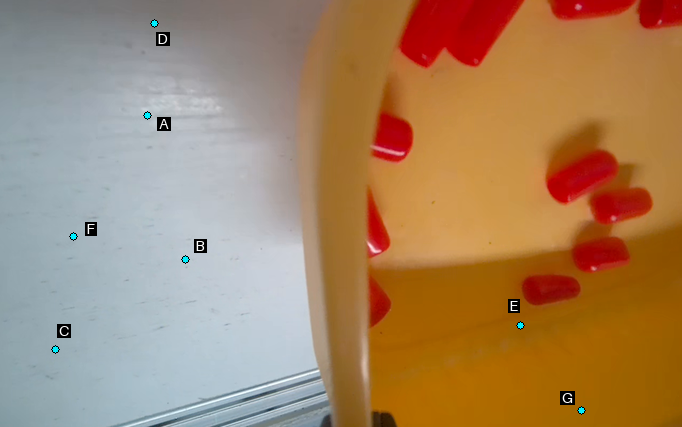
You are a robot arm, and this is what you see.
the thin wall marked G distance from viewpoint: 0.142 m
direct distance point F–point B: 0.035 m
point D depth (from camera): 0.091 m
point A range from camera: 0.104 m
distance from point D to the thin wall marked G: 0.196 m
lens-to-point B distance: 0.143 m
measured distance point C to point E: 0.205 m
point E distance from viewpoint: 0.167 m
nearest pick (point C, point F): Point F
